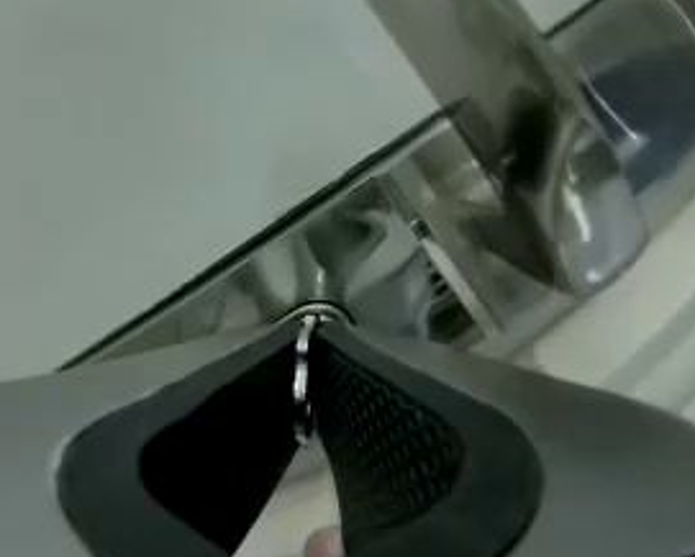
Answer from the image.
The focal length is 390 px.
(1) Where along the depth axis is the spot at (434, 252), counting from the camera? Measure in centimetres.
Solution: 11.8 centimetres.
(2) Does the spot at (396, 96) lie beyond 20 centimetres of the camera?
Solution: Nope.
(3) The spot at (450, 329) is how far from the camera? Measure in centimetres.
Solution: 12.4 centimetres.
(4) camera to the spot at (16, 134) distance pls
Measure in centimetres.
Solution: 11.7 centimetres.
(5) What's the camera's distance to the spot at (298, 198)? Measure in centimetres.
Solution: 12.2 centimetres.
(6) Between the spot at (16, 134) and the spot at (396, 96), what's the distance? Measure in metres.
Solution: 0.152 metres.
